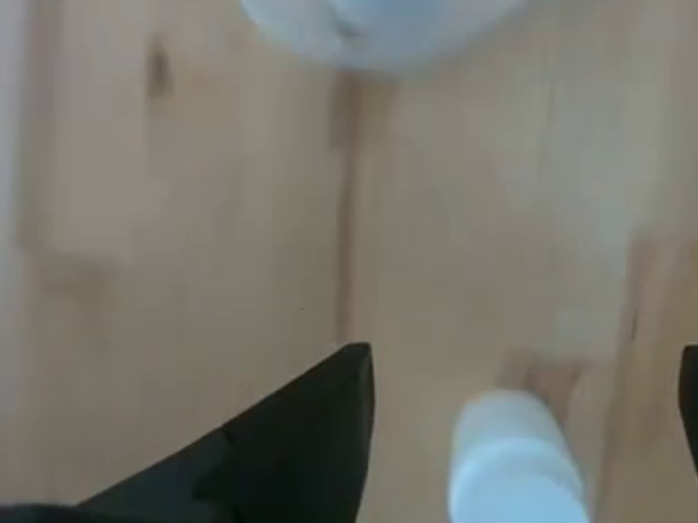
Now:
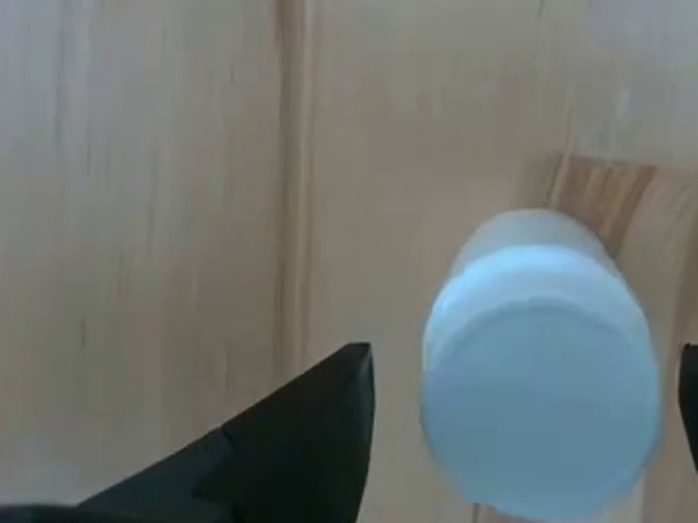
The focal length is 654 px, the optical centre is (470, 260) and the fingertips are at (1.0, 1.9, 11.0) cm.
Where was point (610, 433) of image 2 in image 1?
out of view
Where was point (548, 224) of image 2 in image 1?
[518, 406]
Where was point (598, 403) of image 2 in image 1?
out of view
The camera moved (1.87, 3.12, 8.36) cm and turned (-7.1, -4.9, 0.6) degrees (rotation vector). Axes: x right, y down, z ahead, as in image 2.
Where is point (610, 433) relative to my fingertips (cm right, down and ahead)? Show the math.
In image 1: out of view, so can't triangulate
Depth by eye ≈ 10.4 cm
Right of the camera = (x − centre x) × depth ÷ focal length = (610 − 470) × 10.4 ÷ 654 = 2.2 cm
Down from the camera = (y − centre y) × depth ÷ focal length = (433 − 260) × 10.4 ÷ 654 = 2.8 cm
Offset = (right, down, depth) − fingertips = (2.2, 2.8, 10.4) − (1.0, 1.9, 11.0) = (1.2, 0.9, -0.6) cm
Would closing now pinch that exact spot? yes
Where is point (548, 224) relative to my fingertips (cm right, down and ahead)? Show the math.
In image 1: (518, 406)
Lens distortion: small
Without the rotation = (518, 406) rotated by (7.1, 4.9, -0.6) degrees = (574, 323)
Parallax in y = 323 − 224 = 99 px
Pixels from centre = 323 − 260 = 63 px
Depth = (focal length × move down − pixels from centre × move ahead) ÷ parallax = (654 × 3.12 − 63 × 8.36) ÷ 99 = (2040.48 − 526.68) ÷ 99 = 1513.8 ÷ 99 = 15.3 cm
Right of the camera = (x − centre x) × depth ÷ focal length = (548 − 470) × 15.3 ÷ 654 = 1.8 cm
Down from the camera = (y − centre y) × depth ÷ focal length = (224 − 260) × 15.3 ÷ 654 = -0.8 cm
Offset = (right, down, depth) − fingertips = (1.8, -0.8, 15.3) − (1.0, 1.9, 11.0) = (0.8, -2.7, 4.3) cm
Would closing now pinch that exact spot? no
